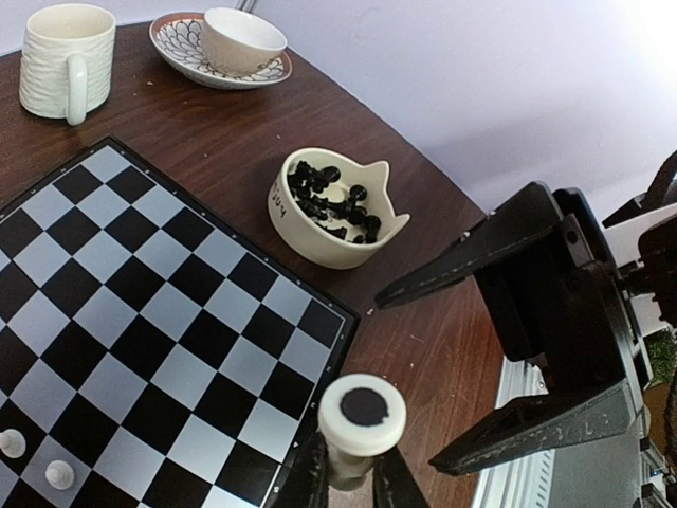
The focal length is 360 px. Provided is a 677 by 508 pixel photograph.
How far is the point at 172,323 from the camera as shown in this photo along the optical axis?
0.690 feet

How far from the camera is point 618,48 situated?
1.288ft

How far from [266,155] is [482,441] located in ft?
1.150

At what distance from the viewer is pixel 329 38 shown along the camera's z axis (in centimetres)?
60.5

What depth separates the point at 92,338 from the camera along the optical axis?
174mm

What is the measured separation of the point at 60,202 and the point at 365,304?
0.277 m

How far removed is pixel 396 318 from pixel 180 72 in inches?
15.77

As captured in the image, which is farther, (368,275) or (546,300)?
(368,275)

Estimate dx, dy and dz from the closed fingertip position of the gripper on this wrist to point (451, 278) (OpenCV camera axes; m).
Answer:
(0.035, -0.048, 0.027)

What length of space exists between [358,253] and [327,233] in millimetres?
37

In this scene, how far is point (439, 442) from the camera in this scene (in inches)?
11.31

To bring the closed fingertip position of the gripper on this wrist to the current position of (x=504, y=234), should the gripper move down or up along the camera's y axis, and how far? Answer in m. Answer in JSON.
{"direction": "up", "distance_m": 0.064}

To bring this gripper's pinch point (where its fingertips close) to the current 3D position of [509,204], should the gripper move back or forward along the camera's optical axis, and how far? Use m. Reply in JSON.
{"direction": "forward", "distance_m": 0.033}

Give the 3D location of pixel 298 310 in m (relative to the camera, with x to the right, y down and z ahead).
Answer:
(-0.038, 0.036, 0.269)

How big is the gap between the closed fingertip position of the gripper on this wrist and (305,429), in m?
0.143

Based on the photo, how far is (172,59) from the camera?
1.069ft

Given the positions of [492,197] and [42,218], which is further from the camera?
[492,197]

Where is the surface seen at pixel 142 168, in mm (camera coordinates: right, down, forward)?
(-173, -80, 258)

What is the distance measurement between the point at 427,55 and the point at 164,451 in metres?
0.663

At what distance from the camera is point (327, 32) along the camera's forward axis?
1.962 feet

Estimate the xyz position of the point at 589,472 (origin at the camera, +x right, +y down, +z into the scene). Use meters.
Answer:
(0.355, 0.306, 0.377)

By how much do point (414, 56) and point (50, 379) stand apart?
0.672m

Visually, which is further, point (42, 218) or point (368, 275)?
point (368, 275)

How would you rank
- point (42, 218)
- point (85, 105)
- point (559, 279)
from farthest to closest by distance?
point (85, 105), point (42, 218), point (559, 279)

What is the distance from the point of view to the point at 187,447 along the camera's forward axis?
174 millimetres

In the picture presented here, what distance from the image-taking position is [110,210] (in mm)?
223

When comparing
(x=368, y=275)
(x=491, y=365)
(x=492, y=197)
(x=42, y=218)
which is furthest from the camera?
(x=492, y=197)
